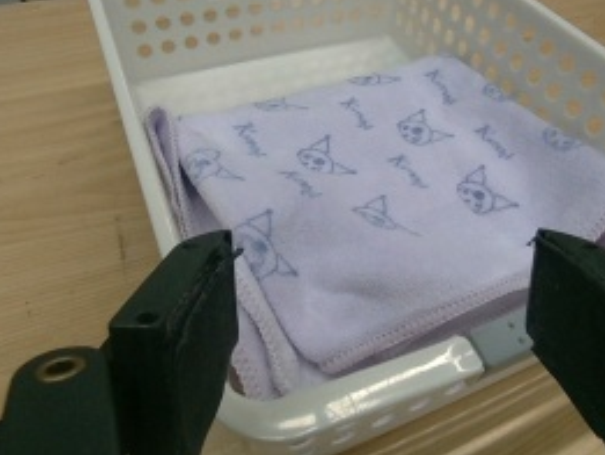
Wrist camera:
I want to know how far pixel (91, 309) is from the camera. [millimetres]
227 mm.

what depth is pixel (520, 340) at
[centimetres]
12.6 cm.

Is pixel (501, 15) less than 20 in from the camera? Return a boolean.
True

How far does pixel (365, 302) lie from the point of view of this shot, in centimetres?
18.7 cm.

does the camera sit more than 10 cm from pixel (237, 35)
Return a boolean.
True

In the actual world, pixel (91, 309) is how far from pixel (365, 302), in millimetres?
123 mm.

